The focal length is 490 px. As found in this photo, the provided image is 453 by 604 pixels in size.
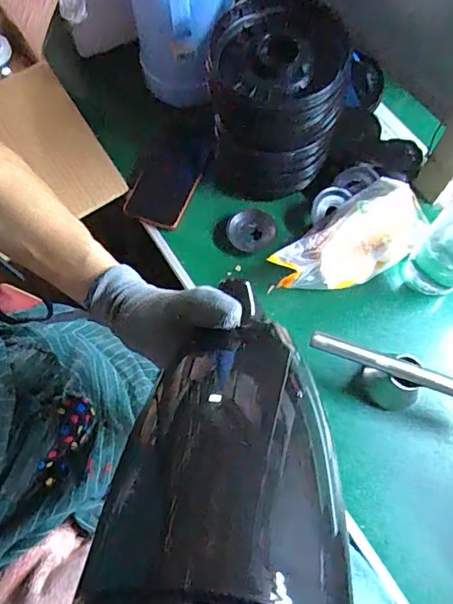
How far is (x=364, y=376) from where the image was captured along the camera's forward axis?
55.2 cm

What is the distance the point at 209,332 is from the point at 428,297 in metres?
0.36

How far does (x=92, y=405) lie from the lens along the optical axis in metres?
0.45

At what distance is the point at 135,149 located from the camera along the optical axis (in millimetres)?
698

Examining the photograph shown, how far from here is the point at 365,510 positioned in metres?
0.52

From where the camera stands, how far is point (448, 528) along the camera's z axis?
510 mm

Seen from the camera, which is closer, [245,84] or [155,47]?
[245,84]

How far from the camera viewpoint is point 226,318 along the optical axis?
11.67 inches

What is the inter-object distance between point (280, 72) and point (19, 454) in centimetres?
44.5

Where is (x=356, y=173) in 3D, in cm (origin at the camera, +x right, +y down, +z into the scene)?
(15.8, -15.9, 61.8)

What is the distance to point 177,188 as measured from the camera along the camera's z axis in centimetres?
68.8

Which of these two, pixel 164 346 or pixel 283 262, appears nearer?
pixel 164 346

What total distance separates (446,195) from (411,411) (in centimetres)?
27.6

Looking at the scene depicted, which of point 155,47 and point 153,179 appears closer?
point 155,47

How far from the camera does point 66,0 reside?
581 mm

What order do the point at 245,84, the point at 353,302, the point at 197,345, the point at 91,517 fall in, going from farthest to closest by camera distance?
the point at 353,302 > the point at 245,84 > the point at 91,517 > the point at 197,345

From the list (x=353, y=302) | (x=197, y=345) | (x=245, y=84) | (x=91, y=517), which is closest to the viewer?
(x=197, y=345)

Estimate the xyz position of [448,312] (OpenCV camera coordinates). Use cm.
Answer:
(26.3, 1.3, 60.2)

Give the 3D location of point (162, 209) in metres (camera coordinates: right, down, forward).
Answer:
(-0.098, -0.137, 0.724)

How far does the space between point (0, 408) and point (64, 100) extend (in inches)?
17.71

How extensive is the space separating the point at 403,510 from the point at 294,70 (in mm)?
463

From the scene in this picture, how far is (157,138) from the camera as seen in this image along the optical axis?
664 mm

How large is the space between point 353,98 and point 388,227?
0.623 feet
